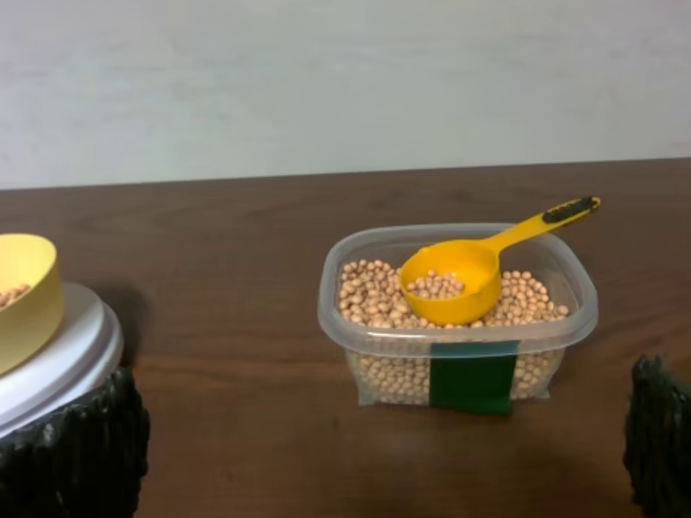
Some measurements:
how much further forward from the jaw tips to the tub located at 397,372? 15.0 centimeters
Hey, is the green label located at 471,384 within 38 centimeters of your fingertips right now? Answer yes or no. yes
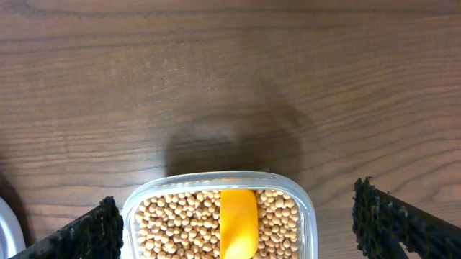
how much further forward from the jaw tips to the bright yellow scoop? 6.7 centimeters
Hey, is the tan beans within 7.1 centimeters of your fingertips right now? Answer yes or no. no
